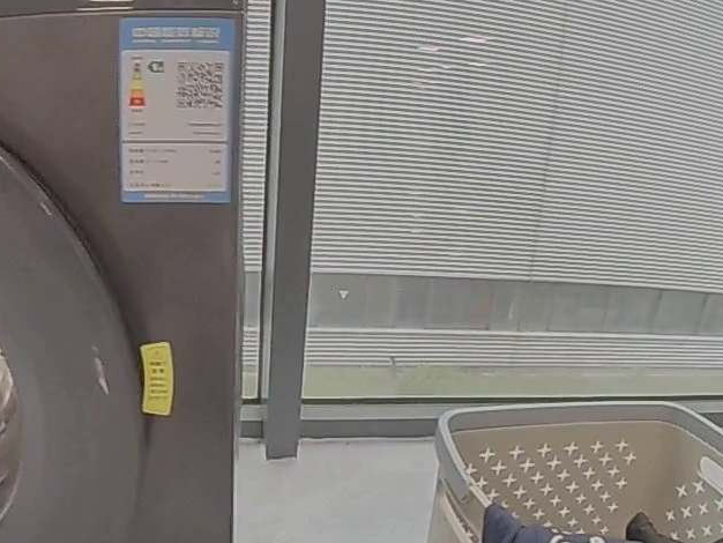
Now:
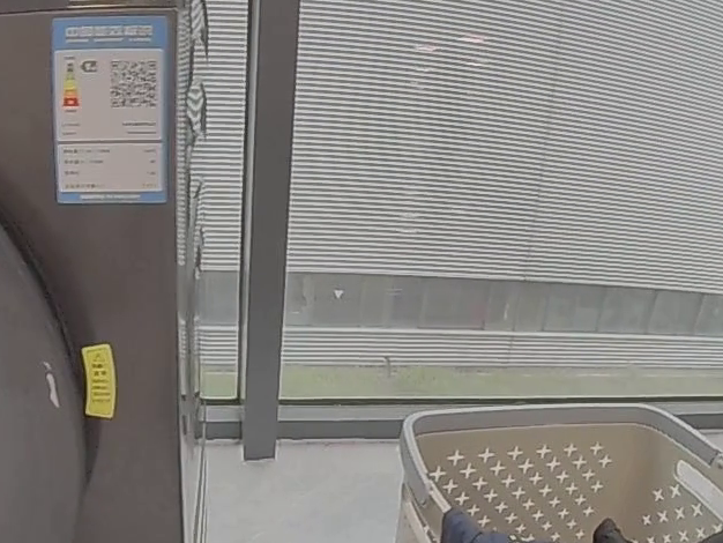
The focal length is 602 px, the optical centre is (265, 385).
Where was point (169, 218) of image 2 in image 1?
[230, 218]
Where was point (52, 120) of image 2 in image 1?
[118, 119]
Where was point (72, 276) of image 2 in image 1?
[132, 275]
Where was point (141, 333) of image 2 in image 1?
[199, 331]
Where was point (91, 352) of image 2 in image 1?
[150, 350]
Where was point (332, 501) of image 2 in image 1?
[355, 500]
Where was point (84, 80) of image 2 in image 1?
[151, 80]
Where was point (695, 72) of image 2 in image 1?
[709, 74]
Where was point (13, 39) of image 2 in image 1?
[79, 38]
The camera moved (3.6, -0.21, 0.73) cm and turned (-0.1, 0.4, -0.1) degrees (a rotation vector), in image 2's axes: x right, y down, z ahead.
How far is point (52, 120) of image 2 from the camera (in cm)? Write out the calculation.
Match in image 1: (118, 119)
Lens distortion: too large to triangulate
Estimated depth ≈ 32.6 cm
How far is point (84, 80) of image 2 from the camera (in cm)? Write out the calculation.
Match in image 1: (151, 80)
Lens distortion: too large to triangulate
Estimated depth ≈ 31.7 cm
